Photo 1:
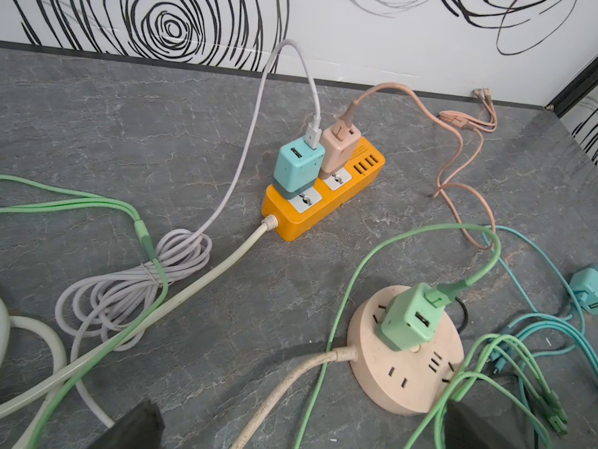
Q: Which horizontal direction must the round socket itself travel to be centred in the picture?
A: Left.
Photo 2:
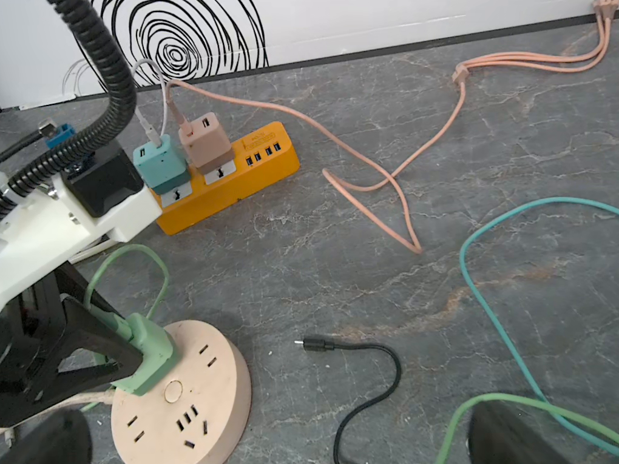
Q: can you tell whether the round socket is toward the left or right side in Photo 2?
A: Left.
